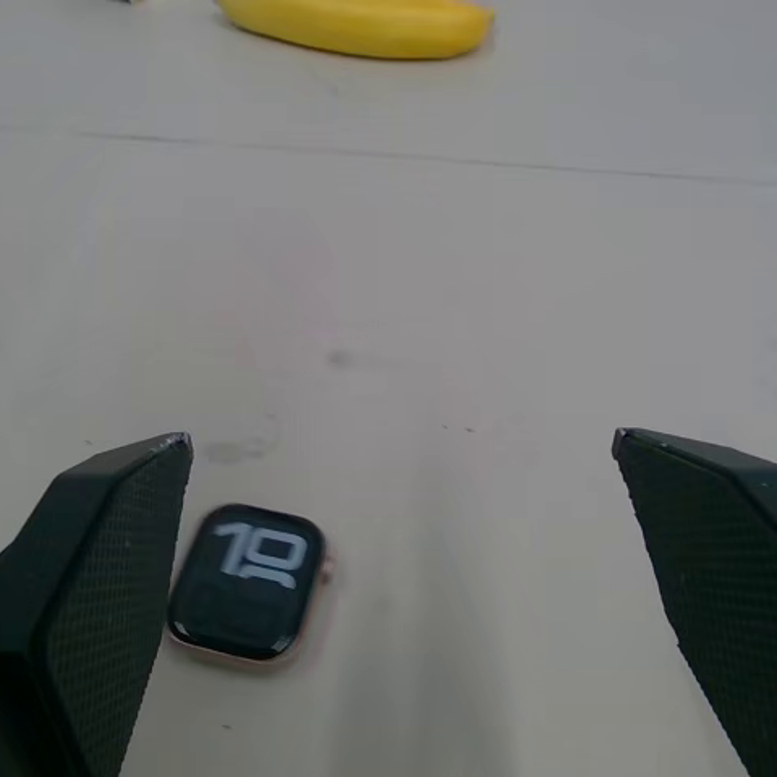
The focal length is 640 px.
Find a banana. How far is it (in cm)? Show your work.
Location: (365, 28)
Edges: (246, 29), (488, 29)
Apparent size = 488 - 246 = 242 px
Physical size: about 15.3 cm
Distance = focal length * physical size / apparent size = 640 * 15.3 / 242 = 40.5 cm
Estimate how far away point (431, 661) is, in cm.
15.0
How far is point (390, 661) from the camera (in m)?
0.149
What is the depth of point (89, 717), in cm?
6.4
